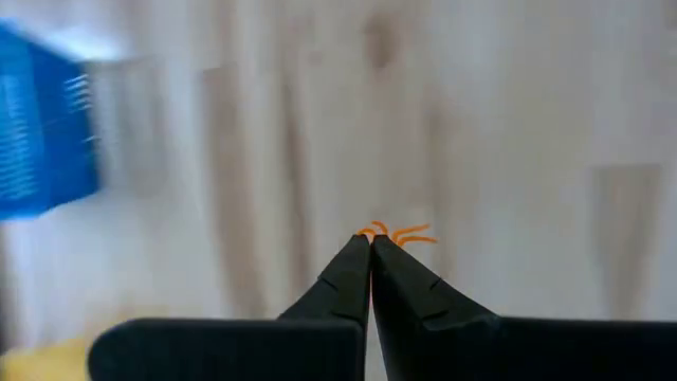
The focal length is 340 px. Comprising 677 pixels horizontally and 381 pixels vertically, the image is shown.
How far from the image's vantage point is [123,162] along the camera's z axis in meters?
0.309

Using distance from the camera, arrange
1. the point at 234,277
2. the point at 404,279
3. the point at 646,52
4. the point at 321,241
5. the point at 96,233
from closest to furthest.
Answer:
the point at 404,279 → the point at 646,52 → the point at 321,241 → the point at 234,277 → the point at 96,233

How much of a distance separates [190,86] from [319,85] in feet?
0.370

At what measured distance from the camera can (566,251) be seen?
0.672 ft

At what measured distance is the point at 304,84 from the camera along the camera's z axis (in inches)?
9.67

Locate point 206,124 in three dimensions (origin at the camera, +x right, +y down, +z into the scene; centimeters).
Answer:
(-10.8, -5.6, 27.6)

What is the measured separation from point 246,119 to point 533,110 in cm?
19.7

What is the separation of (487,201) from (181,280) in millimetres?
260

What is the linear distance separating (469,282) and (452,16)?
16.9 centimetres

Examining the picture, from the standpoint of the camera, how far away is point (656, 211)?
188 millimetres

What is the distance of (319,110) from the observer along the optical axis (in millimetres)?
244

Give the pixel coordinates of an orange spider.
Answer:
(396, 234)

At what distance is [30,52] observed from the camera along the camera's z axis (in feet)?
0.886

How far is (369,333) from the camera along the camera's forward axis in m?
0.253

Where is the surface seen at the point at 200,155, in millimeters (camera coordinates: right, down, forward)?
(-115, -31, 281)

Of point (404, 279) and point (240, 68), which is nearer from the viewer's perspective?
point (404, 279)

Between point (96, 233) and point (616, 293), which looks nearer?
point (616, 293)

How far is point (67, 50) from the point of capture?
0.315 meters
